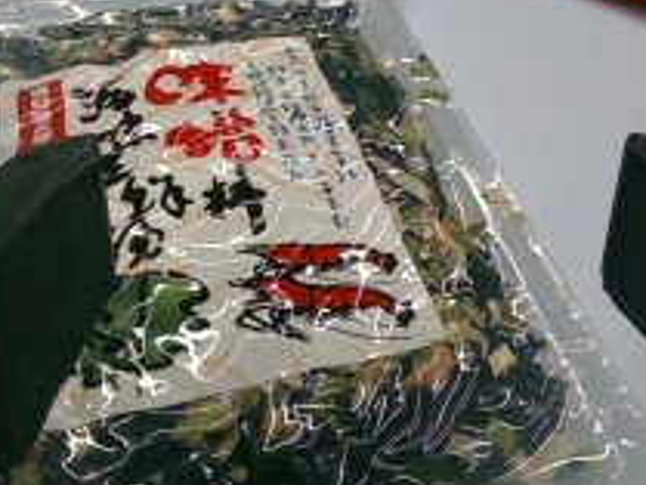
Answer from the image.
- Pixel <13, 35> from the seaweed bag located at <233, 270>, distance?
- Approx. 4.9 in
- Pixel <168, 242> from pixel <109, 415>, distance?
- Approx. 1.8 in
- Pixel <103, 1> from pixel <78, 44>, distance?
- Approx. 1.2 in
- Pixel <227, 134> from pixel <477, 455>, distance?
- Approx. 4.3 in
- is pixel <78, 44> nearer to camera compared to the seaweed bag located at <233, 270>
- Nope
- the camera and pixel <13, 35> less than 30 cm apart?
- Yep
